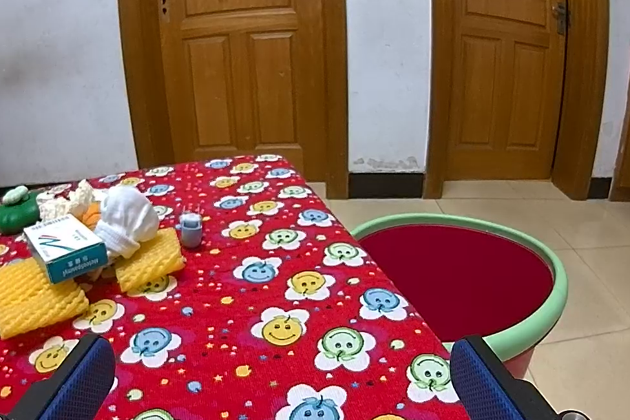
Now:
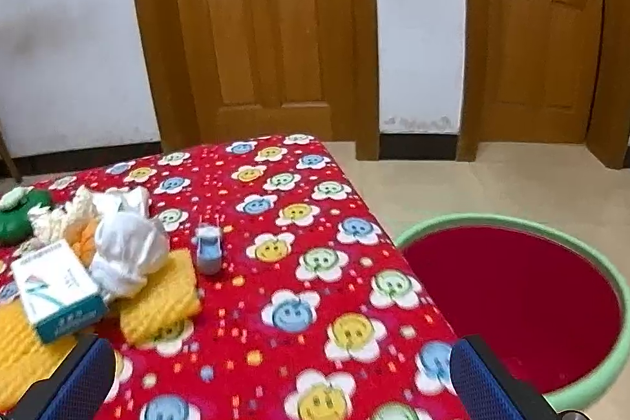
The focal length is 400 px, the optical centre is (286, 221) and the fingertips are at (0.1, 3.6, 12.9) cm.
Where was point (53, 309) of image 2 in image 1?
[64, 253]
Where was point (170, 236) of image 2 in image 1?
[159, 219]
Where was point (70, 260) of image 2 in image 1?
[77, 225]
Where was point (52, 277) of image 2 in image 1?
[62, 235]
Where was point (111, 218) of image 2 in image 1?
[114, 192]
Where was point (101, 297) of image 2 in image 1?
[104, 248]
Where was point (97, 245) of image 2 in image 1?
[102, 213]
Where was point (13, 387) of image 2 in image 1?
[21, 317]
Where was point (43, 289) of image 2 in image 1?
[55, 242]
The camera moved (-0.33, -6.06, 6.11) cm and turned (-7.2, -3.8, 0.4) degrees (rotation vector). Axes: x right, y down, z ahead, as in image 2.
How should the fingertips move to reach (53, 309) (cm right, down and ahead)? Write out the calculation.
Same point in image 1: (64, 253)
Lens distortion: too large to triangulate
Depth ≈ 20.1 cm
Right of the camera ≈ -13.6 cm
Down from the camera ≈ 5.1 cm
Offset = (right, down, depth) - fingertips = (-13.6, 5.1, 20.1) - (0.1, 3.6, 12.9) = (-13.7, 1.5, 7.2) cm
Between the fingers? no
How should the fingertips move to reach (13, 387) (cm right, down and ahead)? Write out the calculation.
Same point in image 1: (21, 317)
Lens distortion: too large to triangulate
Depth ≈ 18.2 cm
Right of the camera ≈ -16.3 cm
Down from the camera ≈ 9.9 cm
Offset = (right, down, depth) - fingertips = (-16.3, 9.9, 18.2) - (0.1, 3.6, 12.9) = (-16.4, 6.3, 5.3) cm
Between the fingers? no
